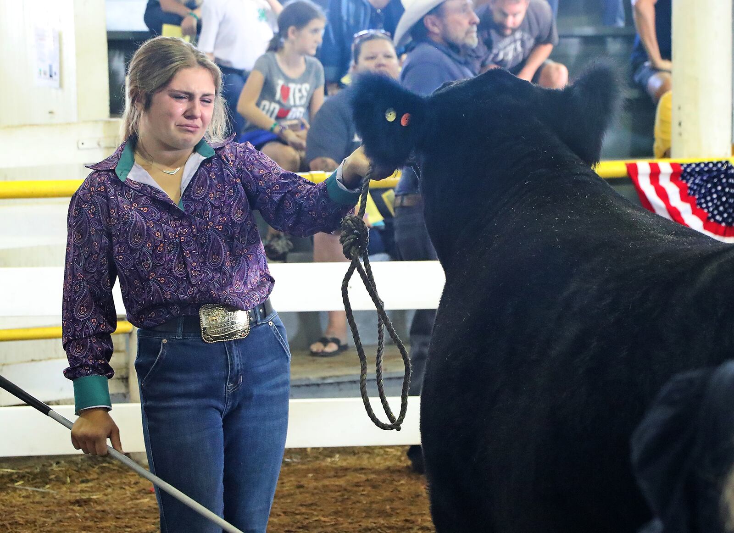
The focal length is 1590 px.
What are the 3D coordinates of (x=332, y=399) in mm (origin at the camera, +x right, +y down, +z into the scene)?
(-146, 559, 6699)

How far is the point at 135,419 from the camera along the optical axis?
6492 mm

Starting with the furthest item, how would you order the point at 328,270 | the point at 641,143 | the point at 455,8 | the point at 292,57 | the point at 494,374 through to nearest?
the point at 641,143, the point at 292,57, the point at 455,8, the point at 328,270, the point at 494,374

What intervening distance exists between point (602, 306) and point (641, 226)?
0.52 meters

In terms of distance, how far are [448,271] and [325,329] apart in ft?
20.5

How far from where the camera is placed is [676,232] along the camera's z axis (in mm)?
2824

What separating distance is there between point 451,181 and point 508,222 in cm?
48

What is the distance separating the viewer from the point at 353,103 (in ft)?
12.2

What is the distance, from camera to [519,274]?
288 cm

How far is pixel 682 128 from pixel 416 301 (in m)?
1.59

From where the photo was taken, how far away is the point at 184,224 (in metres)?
3.59

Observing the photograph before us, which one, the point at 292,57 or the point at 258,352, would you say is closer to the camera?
the point at 258,352

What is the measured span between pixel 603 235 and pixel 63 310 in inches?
55.6

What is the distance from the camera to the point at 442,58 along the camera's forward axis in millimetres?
7293

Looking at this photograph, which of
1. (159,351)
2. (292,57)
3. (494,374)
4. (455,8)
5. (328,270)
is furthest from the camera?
(292,57)

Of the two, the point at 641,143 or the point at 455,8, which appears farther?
the point at 641,143

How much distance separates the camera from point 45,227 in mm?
6957

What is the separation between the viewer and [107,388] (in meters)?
3.68

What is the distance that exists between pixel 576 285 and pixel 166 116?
1.36 metres

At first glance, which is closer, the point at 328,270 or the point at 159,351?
the point at 159,351

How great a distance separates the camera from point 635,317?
2.15m

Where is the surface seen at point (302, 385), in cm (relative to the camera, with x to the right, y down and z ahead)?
(-35, 64, 854)

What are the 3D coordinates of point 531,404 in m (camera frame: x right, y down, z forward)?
(0.25, 0.21, 2.43)
